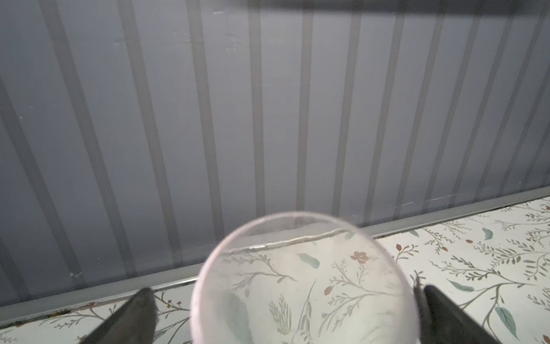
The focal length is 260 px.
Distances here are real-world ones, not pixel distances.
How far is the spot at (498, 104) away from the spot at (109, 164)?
0.532 m.

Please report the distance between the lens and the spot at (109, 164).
0.289 m.

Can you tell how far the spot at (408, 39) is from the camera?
0.300 m.

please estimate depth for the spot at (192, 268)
0.351 m.

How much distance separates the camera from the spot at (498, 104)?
0.381 m.

